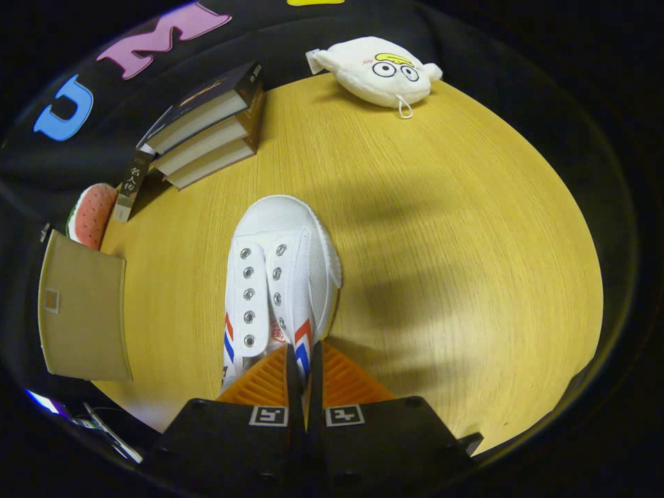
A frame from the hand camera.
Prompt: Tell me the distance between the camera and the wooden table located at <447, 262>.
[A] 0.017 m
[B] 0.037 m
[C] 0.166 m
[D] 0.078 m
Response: C

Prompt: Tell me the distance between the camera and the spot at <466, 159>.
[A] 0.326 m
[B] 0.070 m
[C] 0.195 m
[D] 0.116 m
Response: C

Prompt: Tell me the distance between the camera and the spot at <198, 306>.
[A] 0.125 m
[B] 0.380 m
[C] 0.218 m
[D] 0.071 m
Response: C

